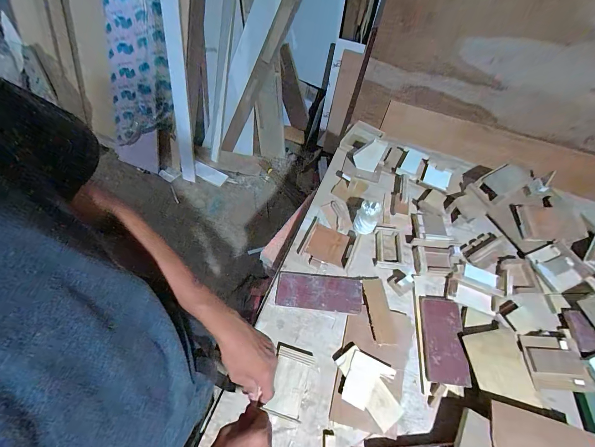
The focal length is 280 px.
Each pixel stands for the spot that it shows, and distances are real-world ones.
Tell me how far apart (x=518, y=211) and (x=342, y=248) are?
56.7 centimetres

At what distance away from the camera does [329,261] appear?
0.797 metres

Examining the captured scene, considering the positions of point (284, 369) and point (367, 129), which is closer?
point (284, 369)

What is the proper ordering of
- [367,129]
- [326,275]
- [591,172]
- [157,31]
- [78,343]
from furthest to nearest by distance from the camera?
[157,31]
[591,172]
[367,129]
[326,275]
[78,343]

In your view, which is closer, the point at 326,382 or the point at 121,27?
the point at 326,382

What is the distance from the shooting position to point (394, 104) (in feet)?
4.576

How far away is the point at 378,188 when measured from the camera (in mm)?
955

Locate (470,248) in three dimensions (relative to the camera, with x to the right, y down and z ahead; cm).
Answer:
(51.0, 7.5, 82.6)

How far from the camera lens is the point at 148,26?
157.9 cm

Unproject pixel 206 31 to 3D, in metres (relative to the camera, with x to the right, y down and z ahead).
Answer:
(-0.583, -1.225, 1.789)

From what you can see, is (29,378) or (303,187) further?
(303,187)

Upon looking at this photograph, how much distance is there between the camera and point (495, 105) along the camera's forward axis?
1317 mm

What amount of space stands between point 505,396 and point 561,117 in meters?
1.292

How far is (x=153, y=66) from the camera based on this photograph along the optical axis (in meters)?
1.668

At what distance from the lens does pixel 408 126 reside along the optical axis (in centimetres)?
149.9

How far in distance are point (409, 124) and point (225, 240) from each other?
47.60 inches

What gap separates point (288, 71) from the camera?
74.92 inches

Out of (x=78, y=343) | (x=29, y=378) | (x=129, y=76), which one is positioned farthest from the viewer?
(x=129, y=76)

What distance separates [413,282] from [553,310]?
15.56 inches

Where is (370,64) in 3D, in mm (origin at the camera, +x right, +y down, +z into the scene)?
(351, -758, 1337)

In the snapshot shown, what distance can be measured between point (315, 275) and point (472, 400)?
453 millimetres

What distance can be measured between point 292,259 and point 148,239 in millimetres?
446

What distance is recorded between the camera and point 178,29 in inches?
61.67
